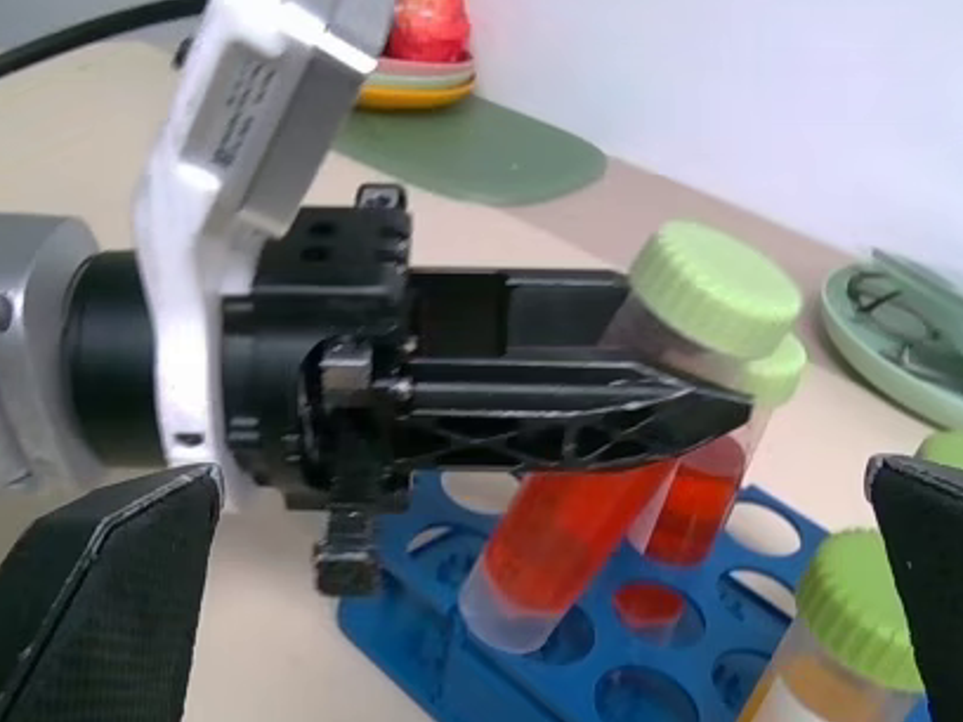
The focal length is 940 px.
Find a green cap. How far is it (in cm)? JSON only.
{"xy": [697, 279], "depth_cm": 18.7}
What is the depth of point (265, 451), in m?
0.184
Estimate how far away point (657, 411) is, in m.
0.186
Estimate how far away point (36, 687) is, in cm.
6.2
